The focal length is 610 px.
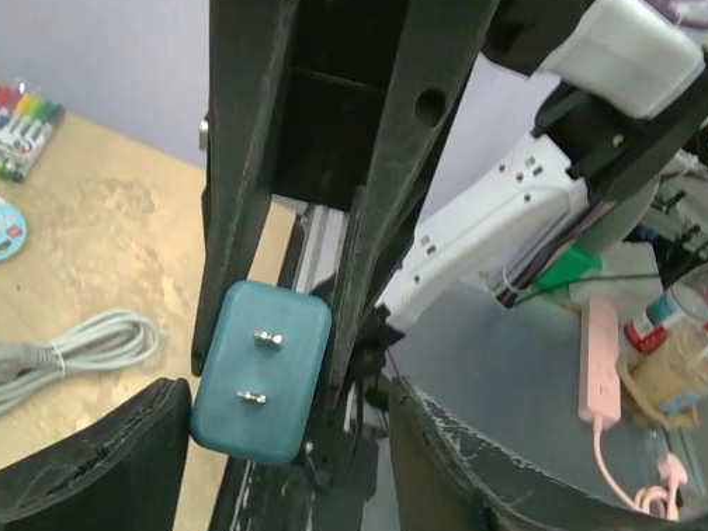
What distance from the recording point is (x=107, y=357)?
1.741ft

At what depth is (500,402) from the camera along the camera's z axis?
739 millimetres

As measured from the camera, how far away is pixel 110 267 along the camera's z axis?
0.61 m

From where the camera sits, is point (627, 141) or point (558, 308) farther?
point (558, 308)

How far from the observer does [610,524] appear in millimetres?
50

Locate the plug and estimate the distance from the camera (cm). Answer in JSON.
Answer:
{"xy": [263, 388], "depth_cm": 13.7}

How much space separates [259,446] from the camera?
13.5 cm

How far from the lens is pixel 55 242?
1.978 feet

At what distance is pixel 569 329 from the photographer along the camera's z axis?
2.989 ft

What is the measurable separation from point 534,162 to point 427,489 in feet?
1.40

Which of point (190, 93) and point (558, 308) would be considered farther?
point (558, 308)

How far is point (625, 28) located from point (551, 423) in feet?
1.75

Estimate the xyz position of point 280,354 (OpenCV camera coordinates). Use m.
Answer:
(-0.017, 0.021, 0.139)

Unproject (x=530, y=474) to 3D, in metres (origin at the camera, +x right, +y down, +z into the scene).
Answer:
(0.025, 0.030, 0.087)

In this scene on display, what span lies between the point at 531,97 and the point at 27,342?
1.939ft

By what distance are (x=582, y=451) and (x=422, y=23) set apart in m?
0.71

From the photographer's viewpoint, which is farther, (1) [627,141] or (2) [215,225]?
(1) [627,141]

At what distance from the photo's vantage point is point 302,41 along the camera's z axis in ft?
0.56
